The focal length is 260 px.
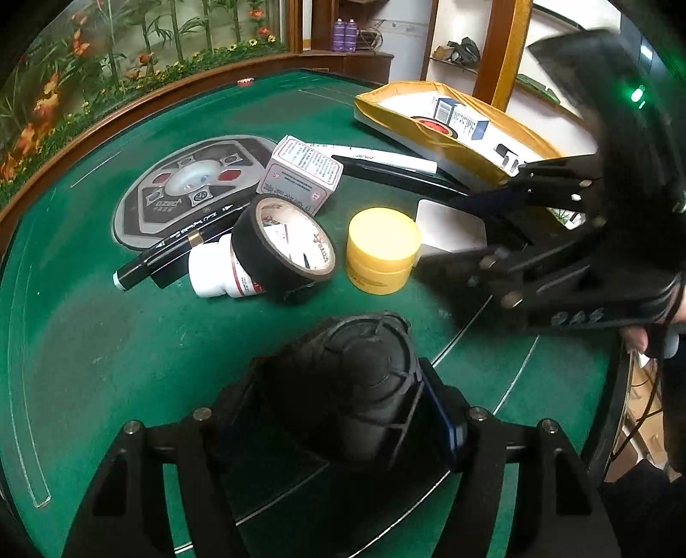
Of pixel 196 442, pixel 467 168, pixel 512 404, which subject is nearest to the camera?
pixel 196 442

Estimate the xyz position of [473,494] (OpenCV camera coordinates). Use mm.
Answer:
(32, 49, 43)

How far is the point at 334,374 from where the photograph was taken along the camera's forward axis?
9.9 centimetres

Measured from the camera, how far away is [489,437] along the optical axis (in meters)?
0.062

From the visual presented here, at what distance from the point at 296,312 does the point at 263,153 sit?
0.190m

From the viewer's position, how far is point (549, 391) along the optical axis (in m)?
0.119

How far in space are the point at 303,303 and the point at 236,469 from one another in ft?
0.316

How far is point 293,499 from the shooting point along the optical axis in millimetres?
91

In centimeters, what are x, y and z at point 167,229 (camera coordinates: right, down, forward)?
(-14.0, -4.9, 17.7)

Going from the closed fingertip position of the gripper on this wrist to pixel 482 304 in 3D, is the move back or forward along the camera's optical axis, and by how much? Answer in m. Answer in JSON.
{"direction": "forward", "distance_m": 0.022}

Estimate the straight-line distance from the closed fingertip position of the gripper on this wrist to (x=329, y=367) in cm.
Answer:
3.1

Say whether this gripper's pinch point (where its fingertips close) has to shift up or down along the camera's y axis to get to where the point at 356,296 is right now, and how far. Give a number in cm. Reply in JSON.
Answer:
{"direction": "up", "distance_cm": 3.1}

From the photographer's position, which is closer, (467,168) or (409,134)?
(467,168)

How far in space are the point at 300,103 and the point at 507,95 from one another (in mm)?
1151

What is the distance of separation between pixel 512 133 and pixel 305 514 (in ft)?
1.493

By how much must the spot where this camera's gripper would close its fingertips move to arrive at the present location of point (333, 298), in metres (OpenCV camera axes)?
(-0.004, -0.030, 0.019)

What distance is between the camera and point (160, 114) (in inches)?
14.73

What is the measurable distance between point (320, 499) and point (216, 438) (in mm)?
63

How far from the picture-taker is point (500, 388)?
12.3 cm

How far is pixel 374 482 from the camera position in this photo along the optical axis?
0.321 ft

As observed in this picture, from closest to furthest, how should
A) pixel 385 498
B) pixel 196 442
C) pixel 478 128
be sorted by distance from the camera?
pixel 196 442, pixel 385 498, pixel 478 128

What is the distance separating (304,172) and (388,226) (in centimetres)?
6.3

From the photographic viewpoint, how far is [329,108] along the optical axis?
12.92 inches

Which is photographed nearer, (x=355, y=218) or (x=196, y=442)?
(x=196, y=442)

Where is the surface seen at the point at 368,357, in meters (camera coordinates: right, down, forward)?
(0.011, 0.027, 0.102)

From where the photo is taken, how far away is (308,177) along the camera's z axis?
0.153 m
